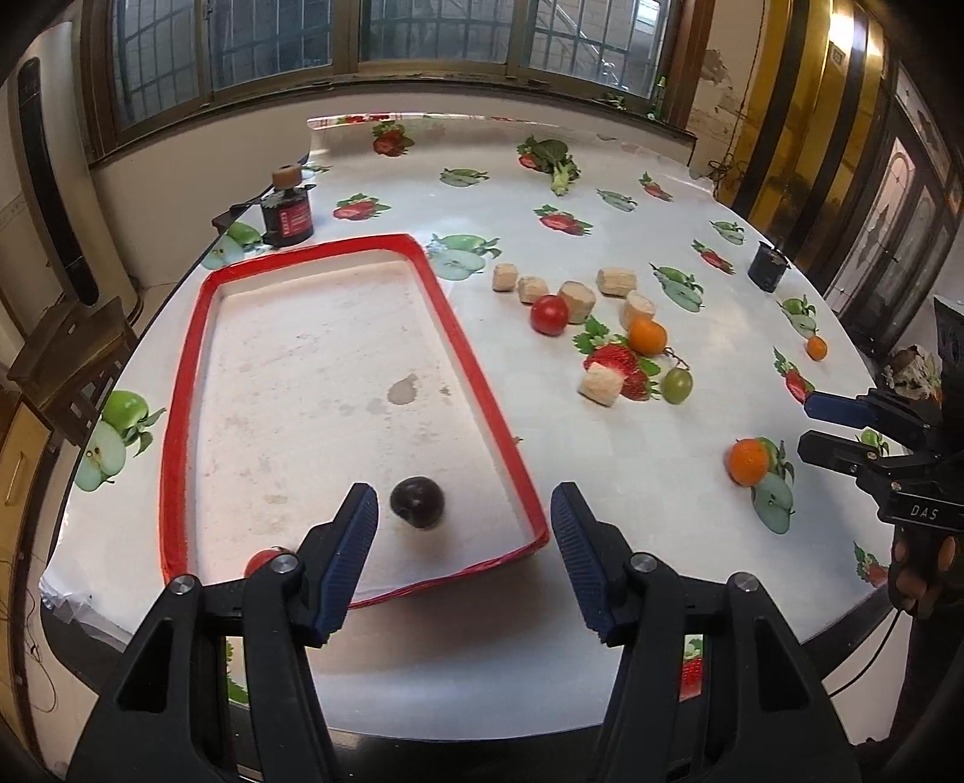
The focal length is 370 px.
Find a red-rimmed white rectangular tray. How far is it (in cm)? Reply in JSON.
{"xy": [199, 336], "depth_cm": 24.7}
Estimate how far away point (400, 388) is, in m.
0.255
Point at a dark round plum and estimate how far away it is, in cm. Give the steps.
Pixel: (416, 503)
Opposite edges: (397, 484), (442, 520)
Size in the image = sqrt((442 - 397)^2 + (520 - 484)^2) = 58 px
Real size ≈ 3.1 cm
Distance from the camera = focal length * real size / size in the image = 370 * 3.1 / 58 = 19.8 cm
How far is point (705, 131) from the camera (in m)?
0.993
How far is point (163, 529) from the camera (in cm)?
14.4
